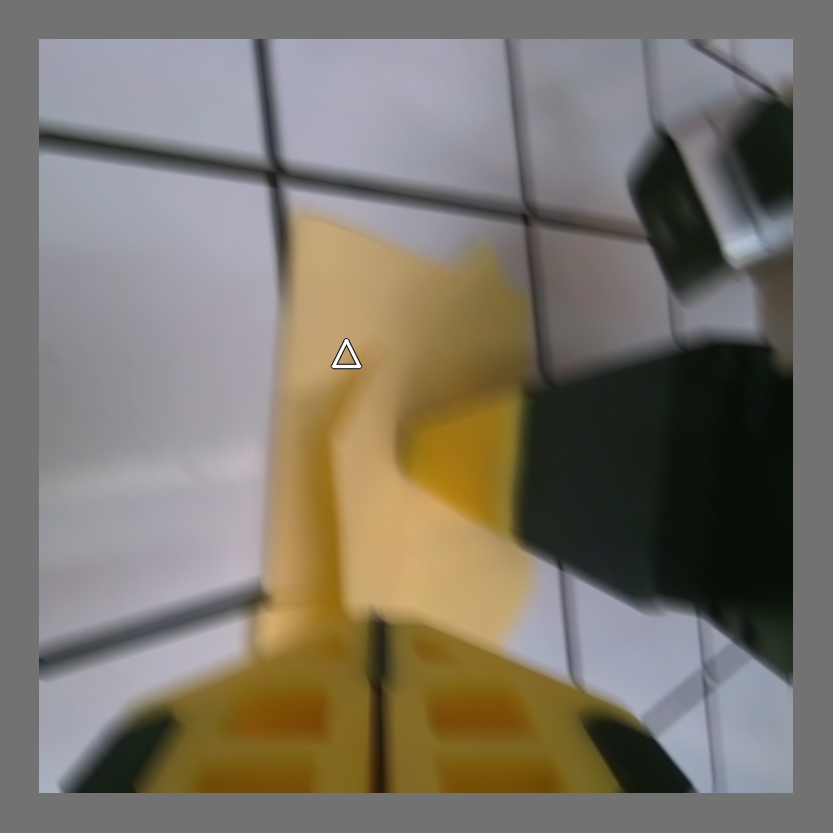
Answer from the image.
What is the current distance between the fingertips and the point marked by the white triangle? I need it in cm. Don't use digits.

Nine centimetres

